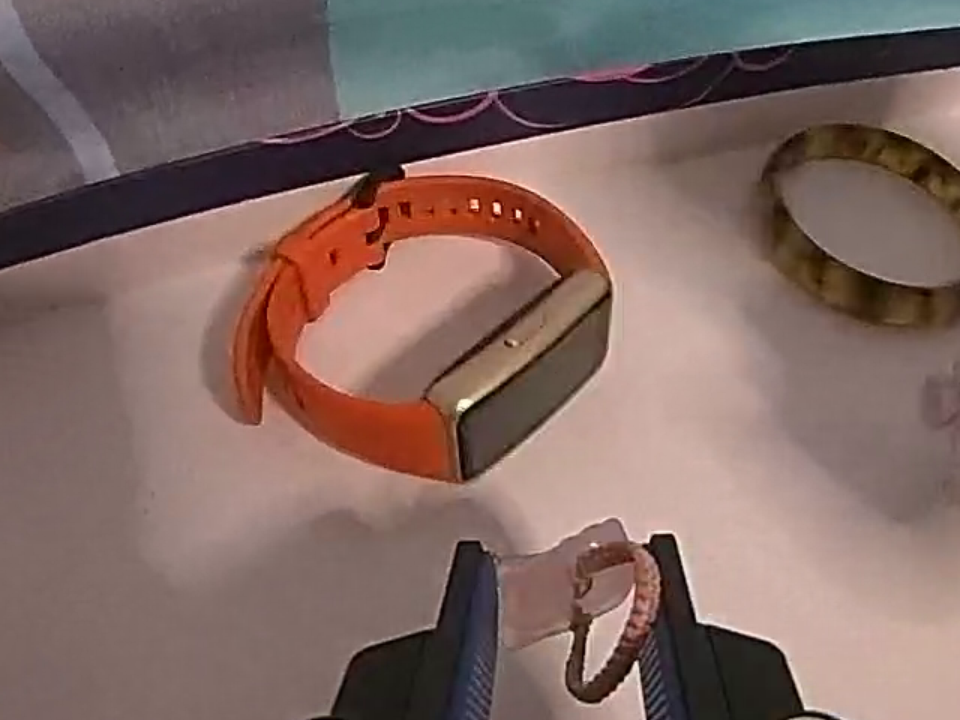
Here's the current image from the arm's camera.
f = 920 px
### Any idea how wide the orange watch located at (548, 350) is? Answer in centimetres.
Maybe 6.6 cm.

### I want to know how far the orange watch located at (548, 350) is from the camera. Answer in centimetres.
It's about 15.9 cm away.

